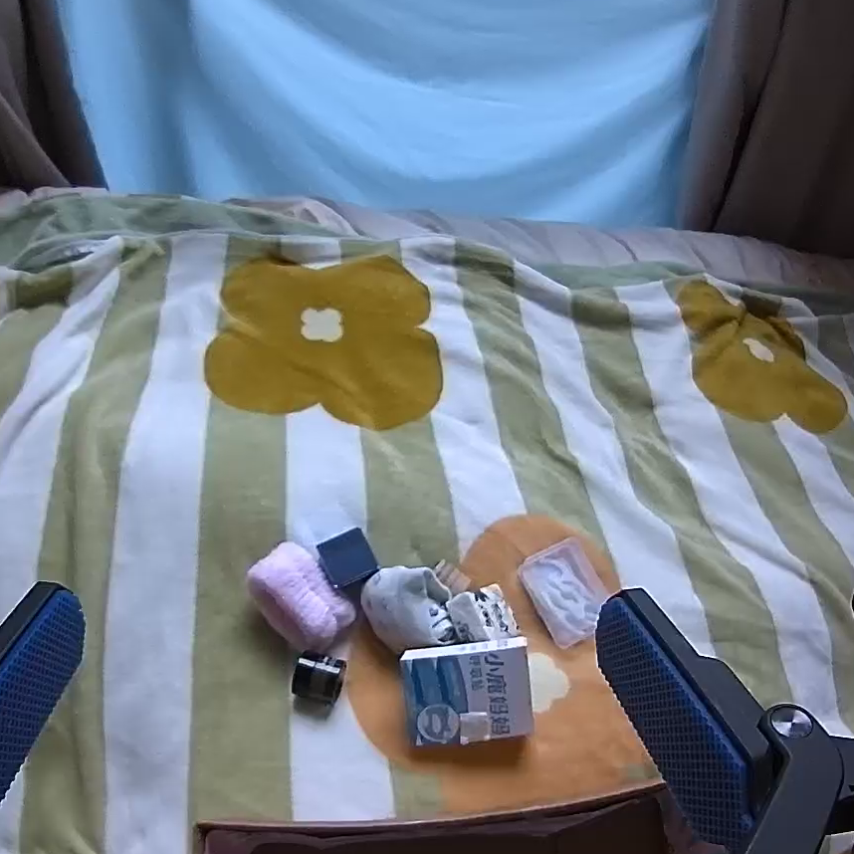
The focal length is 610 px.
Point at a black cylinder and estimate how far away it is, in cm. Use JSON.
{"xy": [320, 677], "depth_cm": 41.8}
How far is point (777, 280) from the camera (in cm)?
78.8
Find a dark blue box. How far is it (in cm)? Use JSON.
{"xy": [347, 557], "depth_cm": 47.5}
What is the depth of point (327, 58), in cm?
83.7
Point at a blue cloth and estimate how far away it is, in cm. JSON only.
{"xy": [382, 28], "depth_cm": 79.4}
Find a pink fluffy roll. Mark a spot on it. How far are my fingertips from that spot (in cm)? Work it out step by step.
Where the fingertips would meet: pixel (342, 582), depth ≈ 13.1 cm
Pink fluffy roll: pixel (300, 600), depth ≈ 44.9 cm
Forward = object depth - fingertip depth = 44.9 - 13.1 = 31.8 cm
Right of the fingertips ≈ -3.3 cm
Down from the fingertips ≈ 10.0 cm
Distance = √(forward² + right² + down²) = √(31.8² + (-3.3)² + 10.0²) = 33.5 cm
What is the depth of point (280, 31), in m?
0.80
